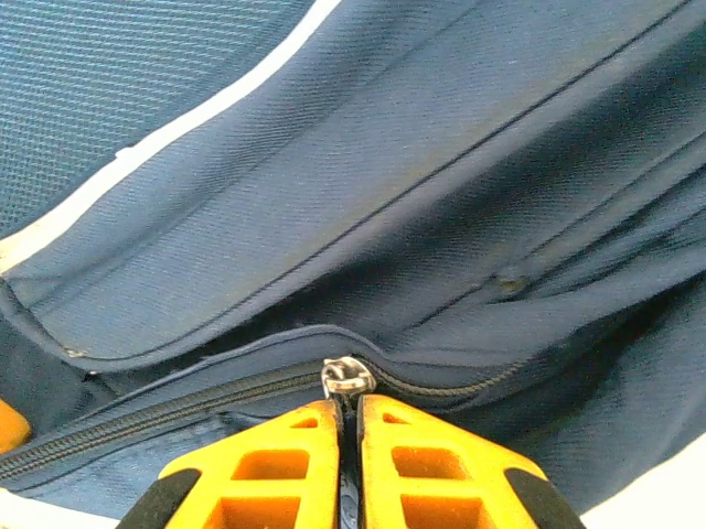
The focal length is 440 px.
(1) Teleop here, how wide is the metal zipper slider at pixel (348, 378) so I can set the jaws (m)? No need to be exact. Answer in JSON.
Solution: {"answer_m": 0.01}
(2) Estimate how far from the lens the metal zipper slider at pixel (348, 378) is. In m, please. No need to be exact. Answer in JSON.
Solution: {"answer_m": 0.09}
